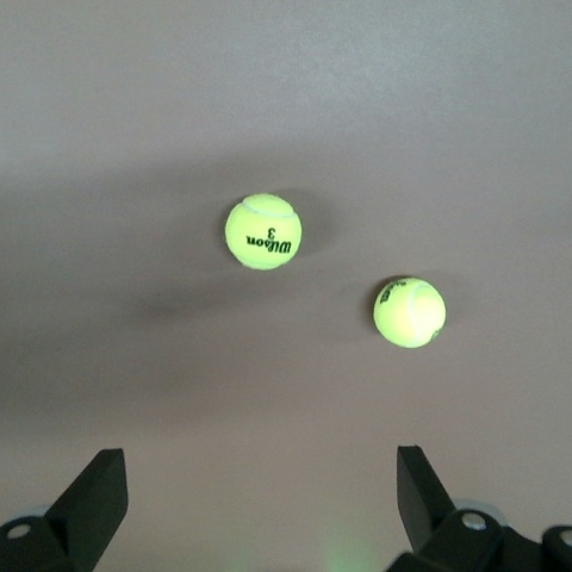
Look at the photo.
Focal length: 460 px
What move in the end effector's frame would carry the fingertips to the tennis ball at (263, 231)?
left 1.1 cm; up 8.0 cm; forward 24.2 cm
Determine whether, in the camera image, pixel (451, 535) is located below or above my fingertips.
below
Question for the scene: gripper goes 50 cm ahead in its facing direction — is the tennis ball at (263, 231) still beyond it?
no
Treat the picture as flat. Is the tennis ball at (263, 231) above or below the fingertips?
above
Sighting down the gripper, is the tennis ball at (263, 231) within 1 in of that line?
no
